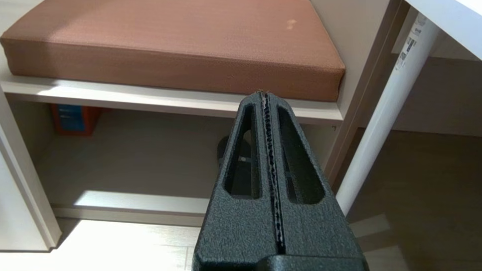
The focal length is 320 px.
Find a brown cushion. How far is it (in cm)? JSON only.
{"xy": [171, 29], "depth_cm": 67.0}
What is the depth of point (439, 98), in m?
1.186
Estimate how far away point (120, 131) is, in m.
1.024
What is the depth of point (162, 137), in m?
1.025
